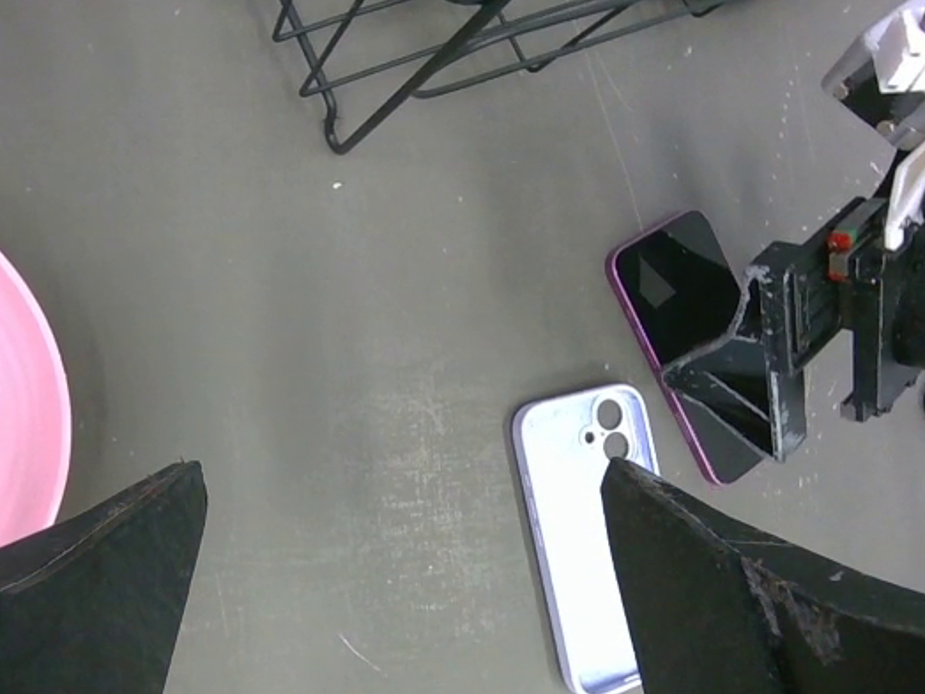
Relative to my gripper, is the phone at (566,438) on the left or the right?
Right
